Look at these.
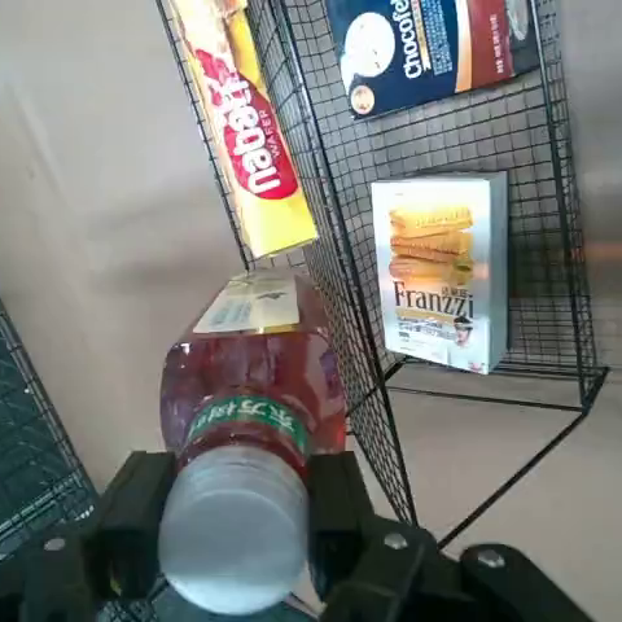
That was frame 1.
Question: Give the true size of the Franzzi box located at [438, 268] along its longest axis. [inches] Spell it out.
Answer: Six inches

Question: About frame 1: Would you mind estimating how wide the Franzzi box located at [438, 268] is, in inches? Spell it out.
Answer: Four inches

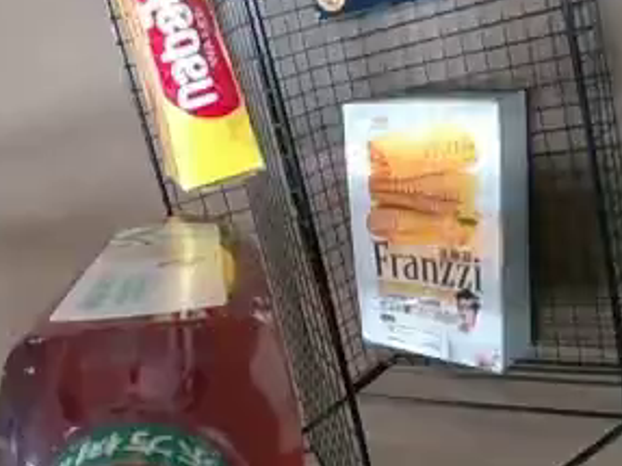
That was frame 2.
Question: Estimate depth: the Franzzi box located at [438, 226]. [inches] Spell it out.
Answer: Nineteen inches

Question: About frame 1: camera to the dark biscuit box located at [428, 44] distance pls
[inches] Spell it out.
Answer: Thirteen inches

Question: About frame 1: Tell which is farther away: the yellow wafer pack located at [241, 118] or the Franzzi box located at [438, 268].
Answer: The Franzzi box

